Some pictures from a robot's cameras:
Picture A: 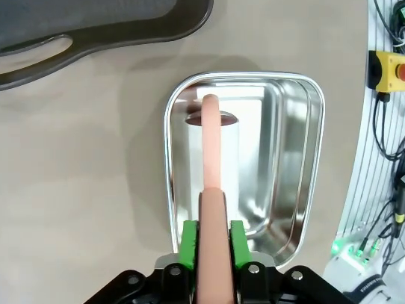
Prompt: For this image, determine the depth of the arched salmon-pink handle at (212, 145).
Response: 16.1 centimetres.

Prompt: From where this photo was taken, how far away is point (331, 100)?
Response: 26.9 centimetres.

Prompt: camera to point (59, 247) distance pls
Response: 22.9 centimetres.

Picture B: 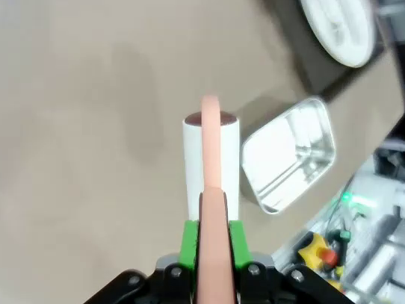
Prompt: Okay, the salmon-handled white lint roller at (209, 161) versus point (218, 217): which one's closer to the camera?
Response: Point (218, 217).

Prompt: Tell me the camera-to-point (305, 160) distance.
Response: 46.7 centimetres.

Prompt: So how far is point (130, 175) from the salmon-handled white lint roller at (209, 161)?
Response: 19.9 centimetres.

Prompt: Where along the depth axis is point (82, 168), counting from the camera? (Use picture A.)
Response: 21.4 centimetres.

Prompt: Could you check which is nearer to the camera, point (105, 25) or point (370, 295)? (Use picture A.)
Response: Point (105, 25).

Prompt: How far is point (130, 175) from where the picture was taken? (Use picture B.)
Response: 33.8 centimetres.

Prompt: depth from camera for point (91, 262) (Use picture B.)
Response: 31.9 centimetres.

